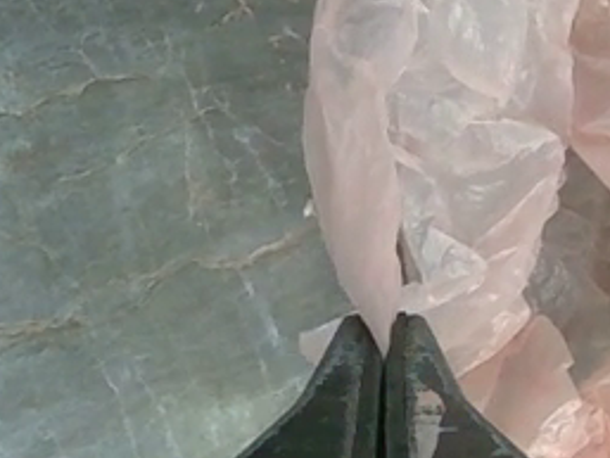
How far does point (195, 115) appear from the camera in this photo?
0.893 ft

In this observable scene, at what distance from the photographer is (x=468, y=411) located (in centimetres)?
10.6

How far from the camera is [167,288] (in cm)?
27.5

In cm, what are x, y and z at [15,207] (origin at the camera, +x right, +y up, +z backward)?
(-7.0, 0.5, -25.9)

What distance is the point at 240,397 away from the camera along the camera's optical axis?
285mm

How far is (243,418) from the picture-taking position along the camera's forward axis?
0.29 meters

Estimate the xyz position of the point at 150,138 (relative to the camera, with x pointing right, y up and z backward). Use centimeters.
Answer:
(-3.9, 2.3, -26.9)

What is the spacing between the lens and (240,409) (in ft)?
0.94

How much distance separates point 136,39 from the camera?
0.27 metres

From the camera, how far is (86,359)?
0.883 feet

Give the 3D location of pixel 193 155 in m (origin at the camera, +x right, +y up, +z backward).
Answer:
(-0.028, 0.020, -0.273)

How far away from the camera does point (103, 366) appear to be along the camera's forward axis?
271mm
